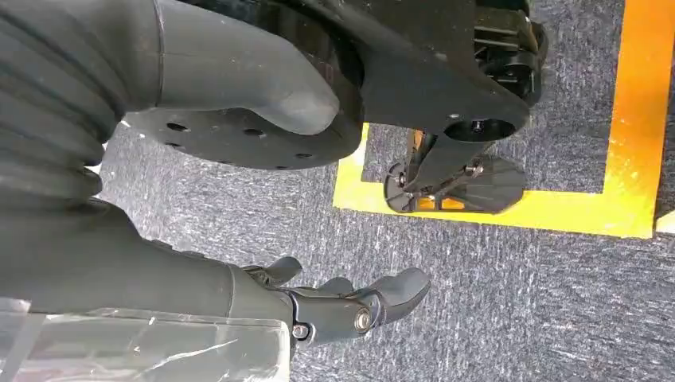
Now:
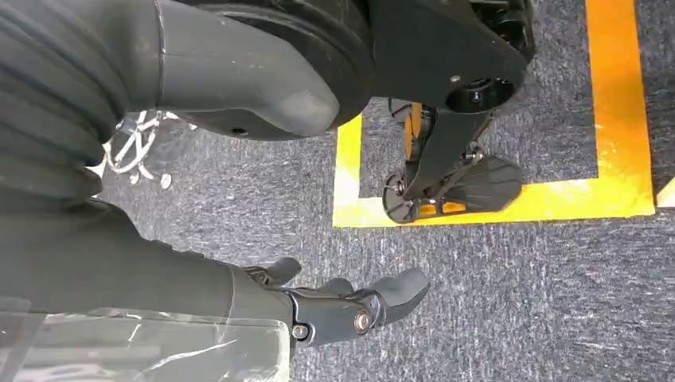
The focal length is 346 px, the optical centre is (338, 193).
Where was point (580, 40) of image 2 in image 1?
[611, 44]
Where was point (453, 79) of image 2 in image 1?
[452, 116]
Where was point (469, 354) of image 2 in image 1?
[448, 346]
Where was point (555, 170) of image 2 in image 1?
[560, 180]
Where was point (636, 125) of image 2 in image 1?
[651, 144]
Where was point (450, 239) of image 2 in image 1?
[446, 235]
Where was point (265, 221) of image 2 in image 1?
[267, 192]
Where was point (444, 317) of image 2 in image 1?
[429, 309]
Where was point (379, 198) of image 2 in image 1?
[380, 184]
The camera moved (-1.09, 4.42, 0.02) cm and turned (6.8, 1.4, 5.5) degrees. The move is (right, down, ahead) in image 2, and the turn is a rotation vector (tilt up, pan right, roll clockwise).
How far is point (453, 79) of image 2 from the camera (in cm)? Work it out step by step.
Match in image 1: (452, 116)
Lens distortion: small
With the camera's turn undone = (452, 116) rotated by (-6.8, -1.4, -5.5) degrees = (435, 149)
Shift in y = 149 − 79 = 70 px
Pixels from centre = 149 − 193 = -44 px
Depth = (focal length × move down − pixels from centre × move ahead) / shift = (346 × 4.42 − (-44) × 0.02) / 70 = (1529.32 − (-0.88)) / 70 = 1530.2 / 70 = 21.9 cm
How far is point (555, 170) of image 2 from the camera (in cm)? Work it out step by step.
Match in image 1: (560, 180)
Lens distortion: small
With the camera's turn undone = (560, 180) rotated by (-6.8, -1.4, -5.5) degrees = (548, 200)
Shift in y = 200 − 170 = 30 px
Pixels from centre = 200 − 193 = 7 px
Depth = (focal length × move down − pixels from centre × move ahead) / shift = (346 × 4.42 − 7 × 0.02) / 30 = (1529.32 − 0.14) / 30 = 1529.18 / 30 = 51.0 cm
